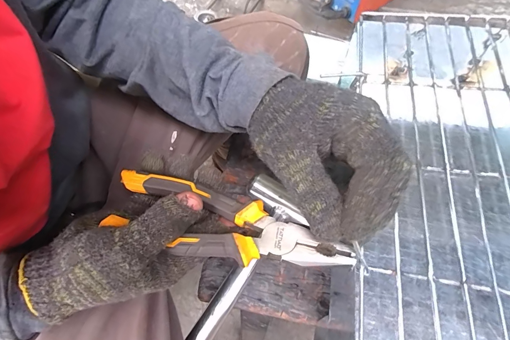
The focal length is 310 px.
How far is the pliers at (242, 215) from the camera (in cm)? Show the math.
Edge pixels: (129, 190), (346, 245)
True span parallel to the image plane ~ 17.4 cm
Span in the image = sqrt((346 - 129)**2 + (245 - 190)**2) = 224 px
Distance = focal length * true span / span in the image = 310 * 17.4 / 224 = 24.1 cm
